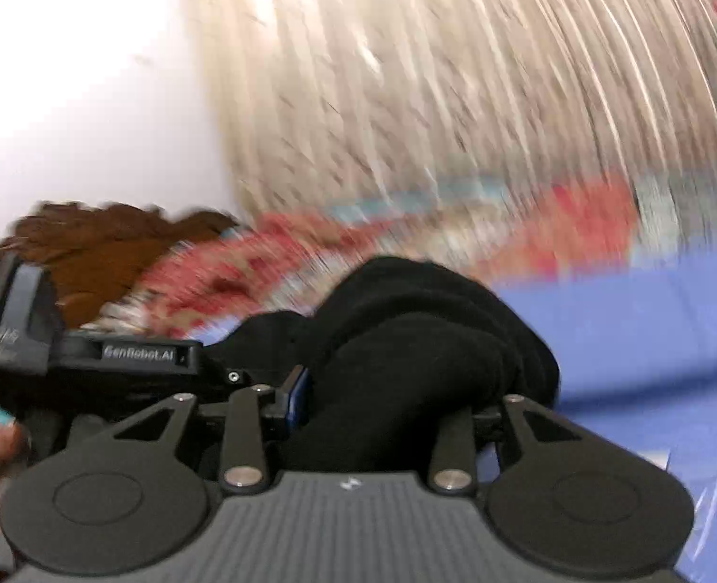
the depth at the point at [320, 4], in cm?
92.6 cm
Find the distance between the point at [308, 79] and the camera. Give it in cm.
107.9 cm
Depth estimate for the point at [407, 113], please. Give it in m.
1.002 m
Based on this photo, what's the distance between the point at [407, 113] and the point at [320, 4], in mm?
572 mm
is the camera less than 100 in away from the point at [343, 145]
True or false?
true
